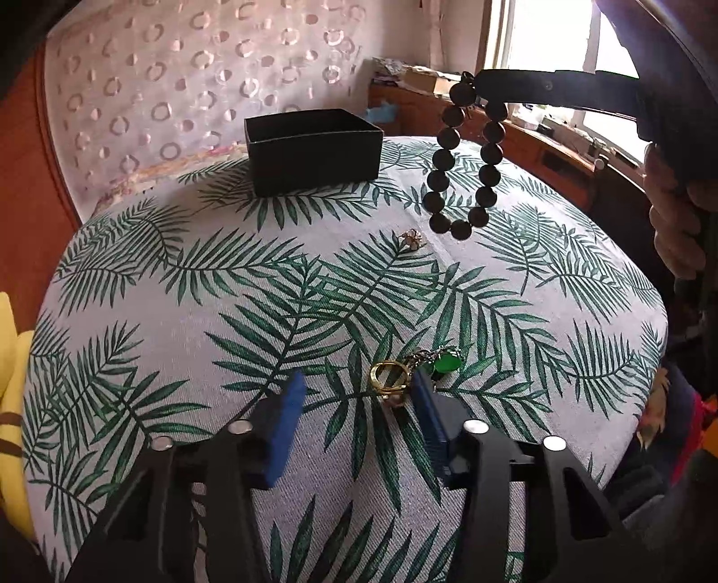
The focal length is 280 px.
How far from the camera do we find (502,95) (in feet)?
0.314

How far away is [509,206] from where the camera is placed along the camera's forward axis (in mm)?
266

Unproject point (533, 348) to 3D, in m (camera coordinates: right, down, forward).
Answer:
(0.110, 0.027, 0.147)

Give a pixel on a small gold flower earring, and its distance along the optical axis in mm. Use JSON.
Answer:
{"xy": [411, 238], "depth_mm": 195}

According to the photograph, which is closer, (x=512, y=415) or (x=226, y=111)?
(x=512, y=415)

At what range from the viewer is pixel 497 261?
0.199 metres

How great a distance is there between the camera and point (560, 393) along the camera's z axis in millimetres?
128

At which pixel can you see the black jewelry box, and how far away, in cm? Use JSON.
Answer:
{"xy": [314, 150], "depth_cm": 21.9}

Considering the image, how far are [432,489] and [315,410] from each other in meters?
0.065

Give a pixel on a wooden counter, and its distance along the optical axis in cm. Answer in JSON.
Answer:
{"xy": [539, 148], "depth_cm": 93.9}

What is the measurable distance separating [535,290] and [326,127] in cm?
30.5

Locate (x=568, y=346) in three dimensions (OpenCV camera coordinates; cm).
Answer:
(14.6, 2.9, 14.9)

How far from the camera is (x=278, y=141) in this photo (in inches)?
7.83

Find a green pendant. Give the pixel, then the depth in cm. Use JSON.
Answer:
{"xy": [444, 361], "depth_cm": 13.3}

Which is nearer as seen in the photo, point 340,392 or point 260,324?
point 340,392

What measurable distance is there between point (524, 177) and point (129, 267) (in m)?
0.512

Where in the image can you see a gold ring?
(390,377)

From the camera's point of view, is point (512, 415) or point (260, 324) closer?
point (512, 415)

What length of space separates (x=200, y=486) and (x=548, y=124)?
6.215 feet

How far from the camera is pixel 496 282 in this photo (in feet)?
0.600

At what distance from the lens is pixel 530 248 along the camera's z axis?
0.216m

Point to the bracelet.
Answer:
(463,166)

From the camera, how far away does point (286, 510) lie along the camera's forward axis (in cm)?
8.8
